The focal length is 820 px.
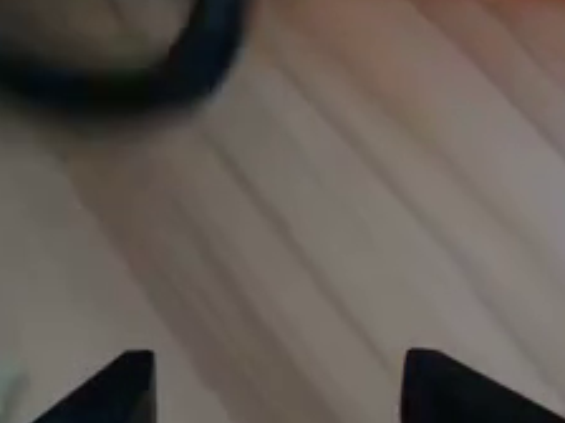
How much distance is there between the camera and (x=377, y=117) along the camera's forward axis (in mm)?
299

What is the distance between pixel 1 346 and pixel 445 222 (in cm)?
15.5

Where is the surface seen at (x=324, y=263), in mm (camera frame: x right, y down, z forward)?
(13, 18, 277)

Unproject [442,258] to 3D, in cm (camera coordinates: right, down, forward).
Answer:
(5.3, 1.6, 28.0)

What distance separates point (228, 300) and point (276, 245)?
0.025 m

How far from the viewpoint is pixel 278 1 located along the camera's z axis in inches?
12.47

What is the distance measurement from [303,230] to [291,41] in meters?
0.076

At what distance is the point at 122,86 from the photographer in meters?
0.300

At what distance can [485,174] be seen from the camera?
0.292 meters

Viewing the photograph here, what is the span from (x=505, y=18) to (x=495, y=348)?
126mm

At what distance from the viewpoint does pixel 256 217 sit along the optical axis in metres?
0.283

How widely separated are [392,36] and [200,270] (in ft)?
0.377

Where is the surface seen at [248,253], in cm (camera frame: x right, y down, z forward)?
(-1.2, 1.4, 27.8)

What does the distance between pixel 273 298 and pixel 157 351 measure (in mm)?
42

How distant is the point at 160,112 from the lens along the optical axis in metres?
0.297

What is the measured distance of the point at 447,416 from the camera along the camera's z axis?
9.0 centimetres

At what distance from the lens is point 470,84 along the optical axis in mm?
306

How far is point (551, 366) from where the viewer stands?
0.876 ft
